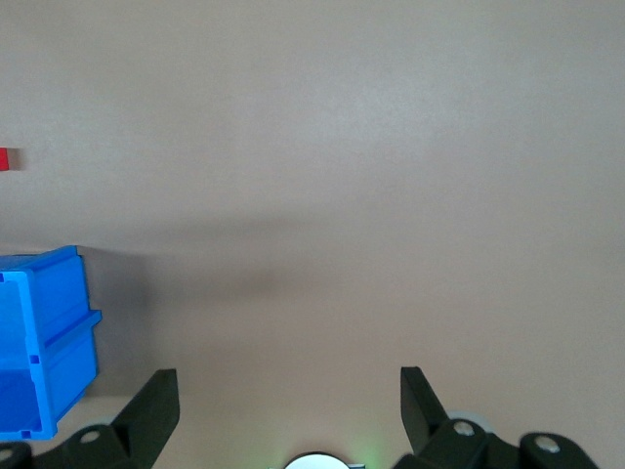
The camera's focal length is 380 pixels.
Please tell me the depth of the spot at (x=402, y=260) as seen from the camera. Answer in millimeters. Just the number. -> 632
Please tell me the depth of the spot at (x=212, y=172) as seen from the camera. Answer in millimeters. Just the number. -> 603
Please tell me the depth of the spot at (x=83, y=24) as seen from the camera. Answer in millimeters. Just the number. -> 559
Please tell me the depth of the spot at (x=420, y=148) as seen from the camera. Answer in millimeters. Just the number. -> 595
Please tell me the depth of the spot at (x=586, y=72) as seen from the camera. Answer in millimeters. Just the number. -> 569
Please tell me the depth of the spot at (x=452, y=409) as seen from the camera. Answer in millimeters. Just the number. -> 690
